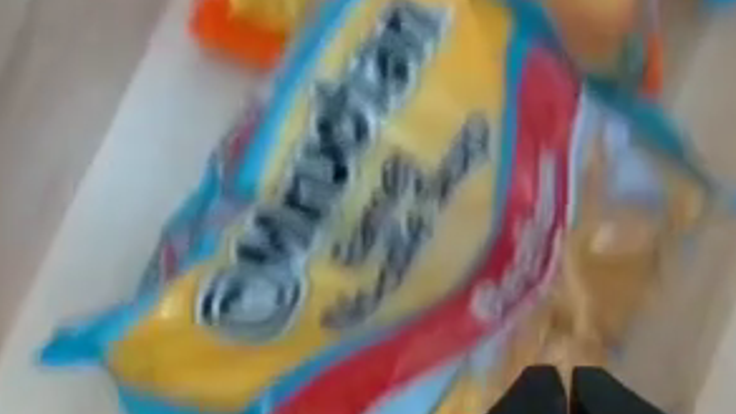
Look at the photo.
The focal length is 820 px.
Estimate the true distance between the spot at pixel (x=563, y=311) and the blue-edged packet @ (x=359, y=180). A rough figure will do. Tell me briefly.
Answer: Around 0.06 meters.
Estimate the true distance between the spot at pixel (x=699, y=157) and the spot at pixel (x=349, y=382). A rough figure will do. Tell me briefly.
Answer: Around 0.12 meters.
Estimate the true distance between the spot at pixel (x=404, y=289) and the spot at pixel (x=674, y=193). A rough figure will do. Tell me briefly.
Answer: Around 0.07 meters.
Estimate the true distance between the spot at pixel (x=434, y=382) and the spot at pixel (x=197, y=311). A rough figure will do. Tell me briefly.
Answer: Around 0.05 meters.
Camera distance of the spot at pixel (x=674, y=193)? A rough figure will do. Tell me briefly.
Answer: Around 0.19 meters.
